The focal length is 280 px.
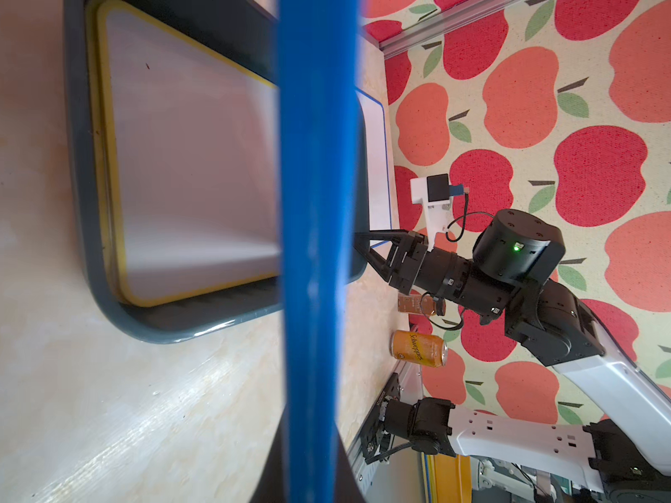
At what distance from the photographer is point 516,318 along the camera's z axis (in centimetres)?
32.6

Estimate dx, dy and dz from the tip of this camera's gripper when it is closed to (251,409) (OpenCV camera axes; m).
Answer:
(-0.086, 0.118, 0.217)

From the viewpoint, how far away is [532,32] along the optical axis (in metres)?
0.61

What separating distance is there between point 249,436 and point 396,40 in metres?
0.83

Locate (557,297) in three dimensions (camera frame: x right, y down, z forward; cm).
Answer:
(24.1, 4.7, 33.6)

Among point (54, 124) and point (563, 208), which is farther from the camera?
point (563, 208)

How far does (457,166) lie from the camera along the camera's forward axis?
0.73 metres

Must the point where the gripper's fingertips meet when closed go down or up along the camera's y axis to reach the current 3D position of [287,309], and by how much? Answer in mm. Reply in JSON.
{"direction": "up", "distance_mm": 39}

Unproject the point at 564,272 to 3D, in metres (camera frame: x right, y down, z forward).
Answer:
(0.507, 0.044, 0.685)

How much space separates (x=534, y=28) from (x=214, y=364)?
0.82 meters

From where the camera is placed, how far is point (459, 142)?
71.9cm

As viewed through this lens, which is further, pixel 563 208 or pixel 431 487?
pixel 431 487

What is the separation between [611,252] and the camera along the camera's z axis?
2.100 feet

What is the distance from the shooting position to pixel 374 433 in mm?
594

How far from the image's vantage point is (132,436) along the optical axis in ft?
0.68

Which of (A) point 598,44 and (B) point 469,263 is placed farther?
(A) point 598,44

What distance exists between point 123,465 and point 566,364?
42.6cm

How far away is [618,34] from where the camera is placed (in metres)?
0.56

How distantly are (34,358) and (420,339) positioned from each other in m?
0.65

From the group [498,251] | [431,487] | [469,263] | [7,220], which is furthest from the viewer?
[431,487]

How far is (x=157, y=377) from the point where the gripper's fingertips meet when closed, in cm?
19.7

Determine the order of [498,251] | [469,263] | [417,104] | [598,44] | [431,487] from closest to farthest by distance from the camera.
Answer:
[498,251], [469,263], [598,44], [417,104], [431,487]

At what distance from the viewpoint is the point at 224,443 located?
281mm

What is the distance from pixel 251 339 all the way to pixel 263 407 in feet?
0.27

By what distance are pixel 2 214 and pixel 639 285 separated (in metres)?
0.94

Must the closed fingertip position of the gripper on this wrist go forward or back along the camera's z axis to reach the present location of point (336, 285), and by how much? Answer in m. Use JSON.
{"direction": "back", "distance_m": 0.046}

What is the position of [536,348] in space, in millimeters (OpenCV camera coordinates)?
(213, 97, 327)
